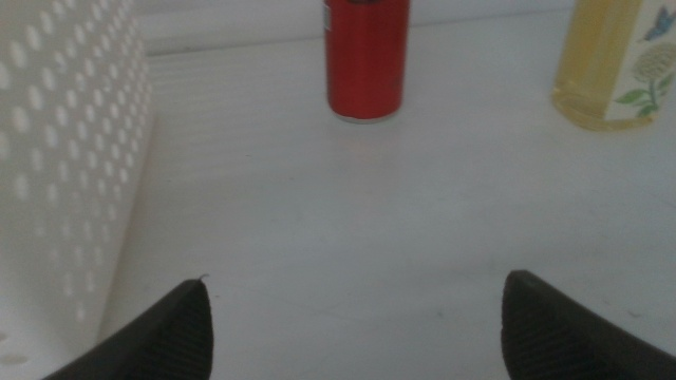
<question>Along the gripper's forward direction, how far do the fingertips have left to the can? I need it in m. Leave out the unit.</question>
<answer>0.219</answer>
<question>to point at the can how must the gripper move in left right and up down
I need it in m. Leave out the unit. Positive means right and up.</question>
<answer>(0.015, 0.036)</answer>
